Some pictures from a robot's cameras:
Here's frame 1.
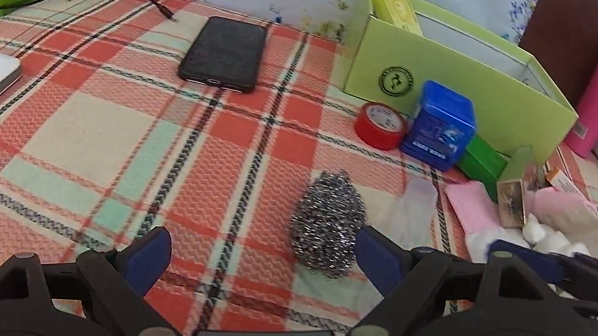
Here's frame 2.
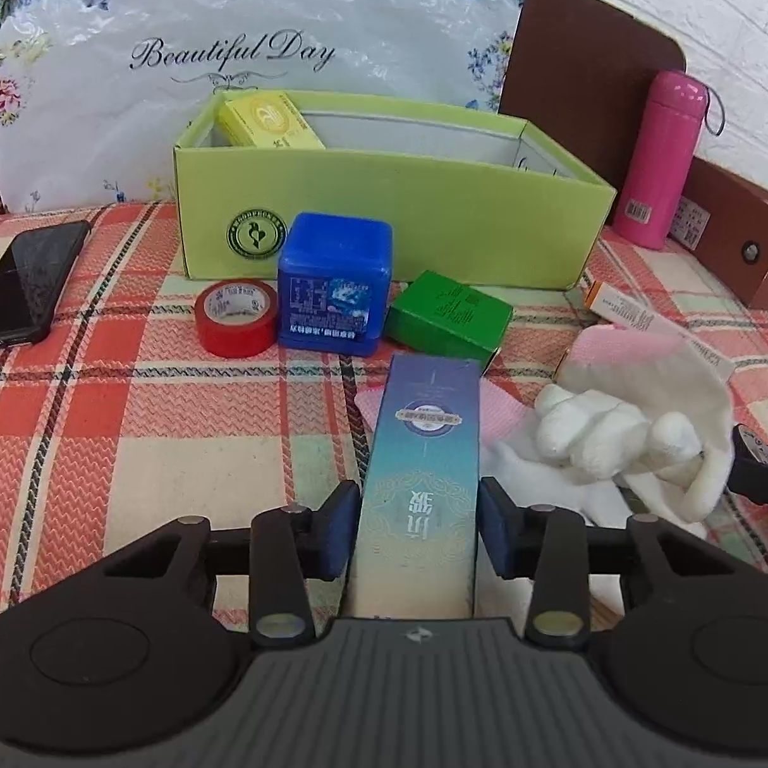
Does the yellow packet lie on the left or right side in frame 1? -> Right.
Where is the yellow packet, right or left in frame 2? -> Left.
